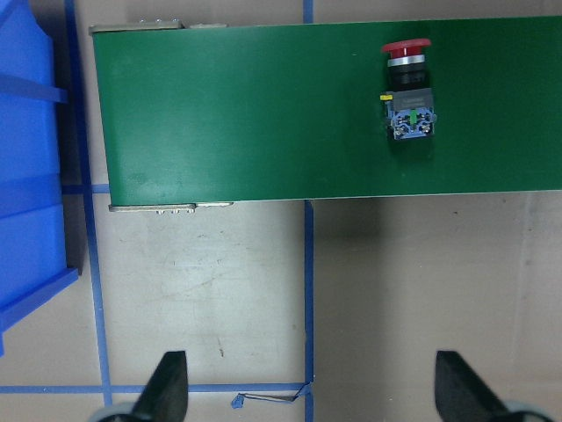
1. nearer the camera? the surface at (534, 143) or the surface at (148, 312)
The surface at (534, 143) sits closer.
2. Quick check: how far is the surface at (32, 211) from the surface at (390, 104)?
roughly 13.4in
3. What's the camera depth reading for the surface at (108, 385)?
It's about 19.0in away.
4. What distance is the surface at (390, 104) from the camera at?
Around 13.4in.
